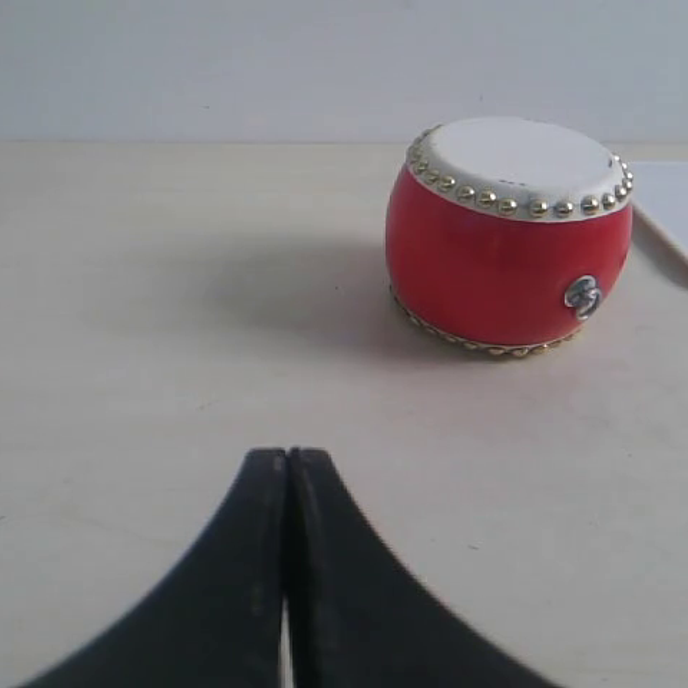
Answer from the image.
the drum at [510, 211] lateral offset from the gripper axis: 109 millimetres right.
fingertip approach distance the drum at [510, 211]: 243 millimetres.
